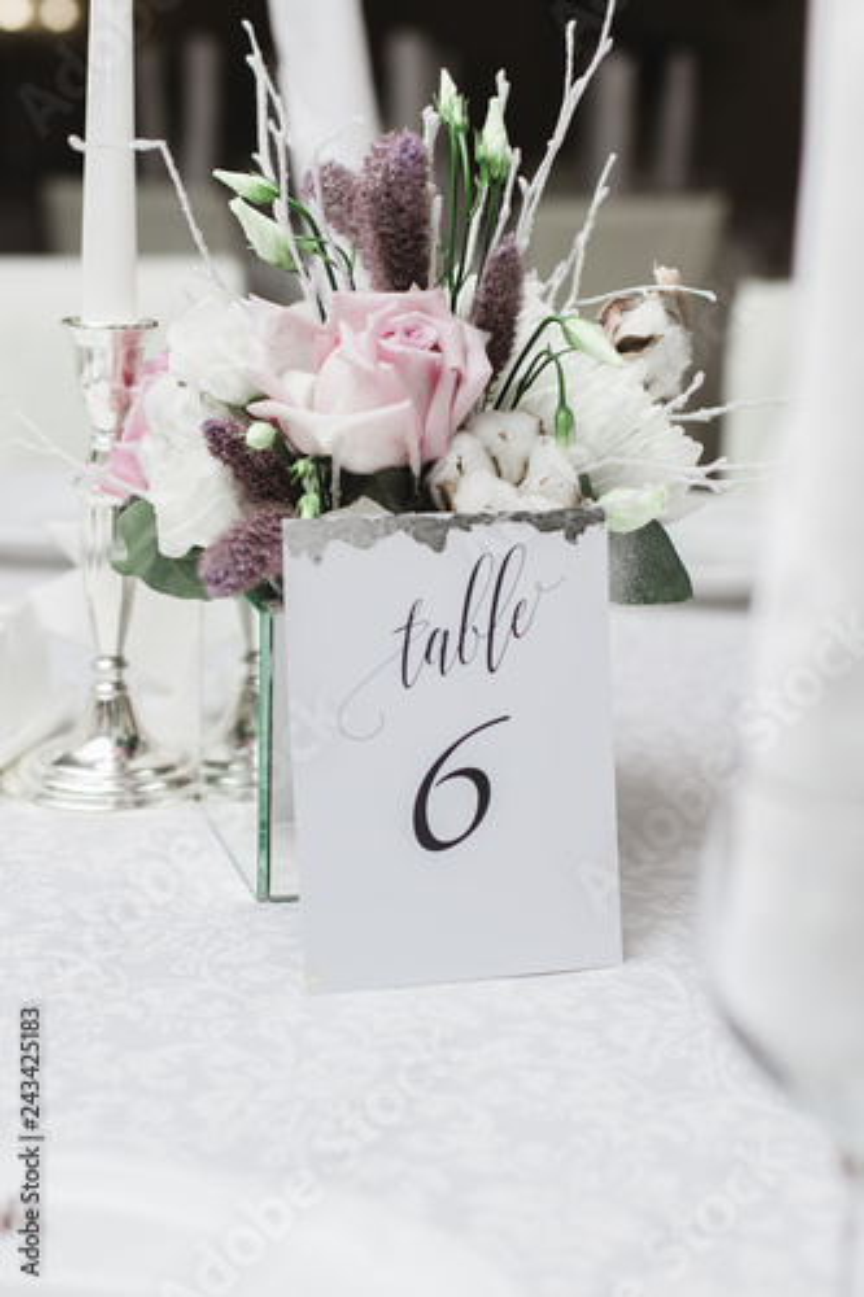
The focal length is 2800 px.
Input: What is the depth value of the glass vase? [cm] No need to be exact.
Output: That's 108 centimeters.
Input: Tell me the distance from the viewpoint to the pink rose at (369, 377). [cm] No need to be exact.
Output: Maybe 90 centimeters.
Input: Quick check: how far is the white rose at (182, 470) from the glass vase at (247, 743)? [cm] No need to be exact.
Output: approx 17 centimeters
Input: Estimate the true distance between the table number card at (452, 745) and the flower bouquet at (406, 364). [cm] No need to be exact.
Output: About 13 centimeters.
Input: quick q: the flower bouquet at (406, 364) under 50 centimeters from the cam?
Output: no
Input: The white rose at (182, 470) is how far from the camera? [cm] No need to be exact.
Output: Roughly 93 centimeters.
Input: 200 centimeters: is the table number card farther than that from the camera?
Output: no
Input: If I'm looking through this camera, how far away is the spot at (250, 374)? [cm] No need to be exact.
Output: 91 centimeters, roughly.
